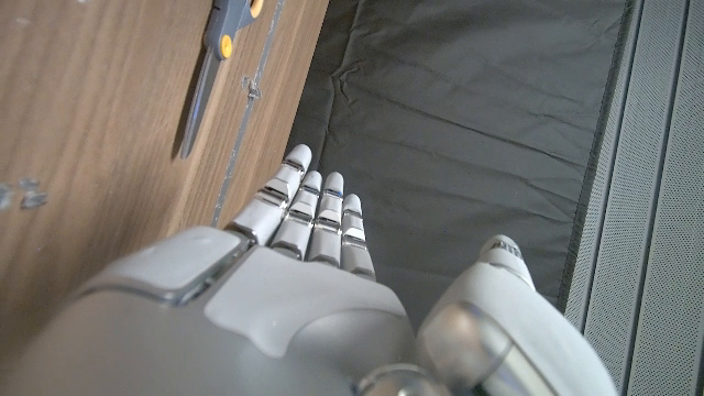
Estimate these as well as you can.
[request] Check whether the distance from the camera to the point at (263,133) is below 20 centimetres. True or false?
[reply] false
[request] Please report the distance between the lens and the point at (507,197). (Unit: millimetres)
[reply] ~661 millimetres
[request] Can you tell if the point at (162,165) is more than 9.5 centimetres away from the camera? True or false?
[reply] true
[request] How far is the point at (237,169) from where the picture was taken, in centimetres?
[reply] ~33.2 centimetres
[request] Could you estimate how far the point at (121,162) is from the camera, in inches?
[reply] ~6.1 inches
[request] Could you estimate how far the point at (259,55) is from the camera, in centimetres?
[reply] ~30.3 centimetres
